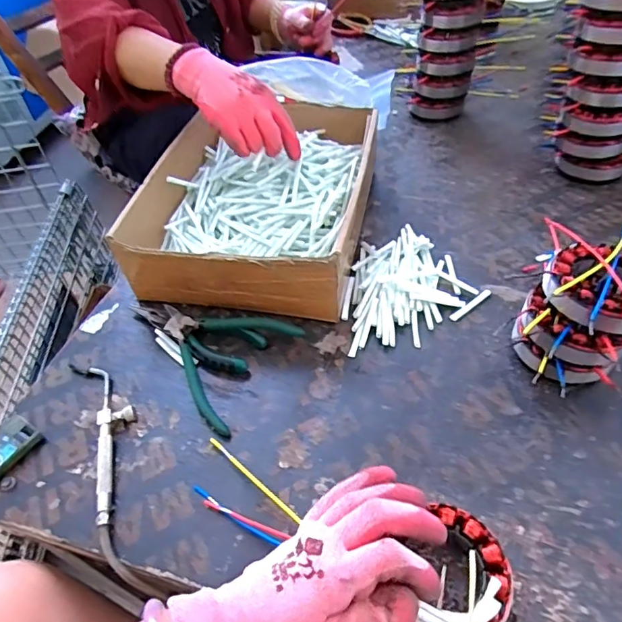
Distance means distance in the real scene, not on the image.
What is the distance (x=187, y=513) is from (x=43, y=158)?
40.66 inches

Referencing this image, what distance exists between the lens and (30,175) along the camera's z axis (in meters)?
1.086

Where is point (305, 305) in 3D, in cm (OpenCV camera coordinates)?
(-0.6, -0.5, 48.9)

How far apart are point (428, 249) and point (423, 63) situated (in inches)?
13.42

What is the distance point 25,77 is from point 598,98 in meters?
1.095

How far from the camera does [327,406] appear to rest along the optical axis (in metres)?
0.444

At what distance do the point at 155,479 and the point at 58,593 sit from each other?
0.341ft

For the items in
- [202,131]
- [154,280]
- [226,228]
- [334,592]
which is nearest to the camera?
[334,592]

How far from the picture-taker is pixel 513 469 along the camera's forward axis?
15.52 inches

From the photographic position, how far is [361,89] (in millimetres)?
627

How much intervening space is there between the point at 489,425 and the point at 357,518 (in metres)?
0.171

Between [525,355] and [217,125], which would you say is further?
[217,125]

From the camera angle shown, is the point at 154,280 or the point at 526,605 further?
the point at 154,280

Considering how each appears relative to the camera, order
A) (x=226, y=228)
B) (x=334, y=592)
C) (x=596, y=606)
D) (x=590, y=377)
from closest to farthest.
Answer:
(x=334, y=592) → (x=596, y=606) → (x=590, y=377) → (x=226, y=228)

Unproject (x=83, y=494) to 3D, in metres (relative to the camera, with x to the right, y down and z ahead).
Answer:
(-0.189, 0.152, 0.404)

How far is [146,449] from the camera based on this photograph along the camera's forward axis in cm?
43.0

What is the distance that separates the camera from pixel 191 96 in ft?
1.863

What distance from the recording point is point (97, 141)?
1.080 m

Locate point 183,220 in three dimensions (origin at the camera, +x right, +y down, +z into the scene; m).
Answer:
(-0.151, -0.106, 0.579)

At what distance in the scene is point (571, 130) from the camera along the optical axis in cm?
61.1

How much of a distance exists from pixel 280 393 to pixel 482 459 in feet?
0.597

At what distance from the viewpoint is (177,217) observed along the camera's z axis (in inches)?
23.15

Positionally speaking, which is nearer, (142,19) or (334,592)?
(334,592)
